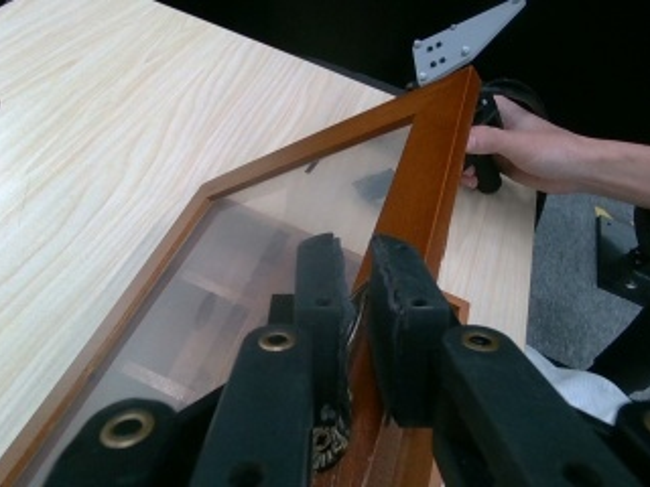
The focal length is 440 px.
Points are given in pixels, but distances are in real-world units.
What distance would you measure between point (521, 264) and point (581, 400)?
4.90 inches

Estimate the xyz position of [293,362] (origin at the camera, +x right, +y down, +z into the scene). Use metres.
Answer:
(-0.005, 0.018, 0.067)

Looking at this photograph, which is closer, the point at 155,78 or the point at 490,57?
the point at 155,78

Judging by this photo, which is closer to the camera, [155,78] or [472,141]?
[472,141]

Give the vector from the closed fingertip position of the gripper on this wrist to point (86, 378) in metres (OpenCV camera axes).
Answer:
(-0.139, 0.068, 0.127)

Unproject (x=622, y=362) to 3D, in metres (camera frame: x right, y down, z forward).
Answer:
(0.345, 0.138, 0.519)

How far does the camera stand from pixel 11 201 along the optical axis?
32.8 centimetres

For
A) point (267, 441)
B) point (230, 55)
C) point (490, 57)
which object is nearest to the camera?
point (267, 441)

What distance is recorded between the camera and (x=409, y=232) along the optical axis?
145mm

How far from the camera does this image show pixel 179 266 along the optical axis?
0.931ft

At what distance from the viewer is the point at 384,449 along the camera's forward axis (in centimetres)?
8.6

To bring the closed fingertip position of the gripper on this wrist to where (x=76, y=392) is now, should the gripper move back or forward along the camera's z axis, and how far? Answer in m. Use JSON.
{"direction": "forward", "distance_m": 0.118}

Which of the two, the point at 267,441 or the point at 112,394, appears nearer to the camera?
the point at 267,441

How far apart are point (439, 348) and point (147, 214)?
12.67 inches

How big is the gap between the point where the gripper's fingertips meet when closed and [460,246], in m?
0.316

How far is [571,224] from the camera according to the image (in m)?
1.530

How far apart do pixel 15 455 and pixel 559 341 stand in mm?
1317

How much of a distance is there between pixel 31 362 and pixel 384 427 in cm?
27.0

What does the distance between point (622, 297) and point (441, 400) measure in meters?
1.602

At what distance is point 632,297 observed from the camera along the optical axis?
1.388 meters

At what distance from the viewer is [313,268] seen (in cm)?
9.4

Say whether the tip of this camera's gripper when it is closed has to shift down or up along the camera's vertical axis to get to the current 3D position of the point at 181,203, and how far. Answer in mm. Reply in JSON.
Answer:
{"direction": "up", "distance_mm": 41}

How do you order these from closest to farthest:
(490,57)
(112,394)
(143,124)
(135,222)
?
1. (112,394)
2. (135,222)
3. (143,124)
4. (490,57)

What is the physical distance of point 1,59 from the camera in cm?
41.2

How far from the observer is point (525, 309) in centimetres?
38.3

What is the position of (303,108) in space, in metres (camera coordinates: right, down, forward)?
(-0.023, -0.144, 0.468)
